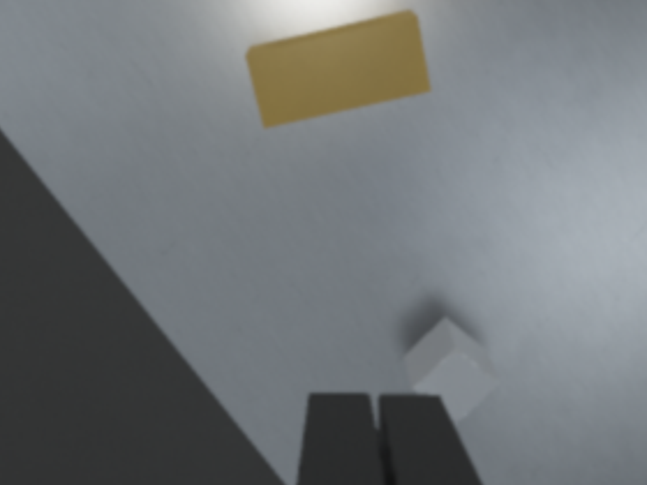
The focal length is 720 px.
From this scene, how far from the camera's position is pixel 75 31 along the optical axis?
1.315 ft

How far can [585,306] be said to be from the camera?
1.578ft

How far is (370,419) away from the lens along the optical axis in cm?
10.3

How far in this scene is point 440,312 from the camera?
0.481 meters

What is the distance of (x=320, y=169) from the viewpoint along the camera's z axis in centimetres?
43.9

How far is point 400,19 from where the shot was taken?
0.371m

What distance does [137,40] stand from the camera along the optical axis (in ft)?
1.325

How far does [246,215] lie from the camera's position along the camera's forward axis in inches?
17.72
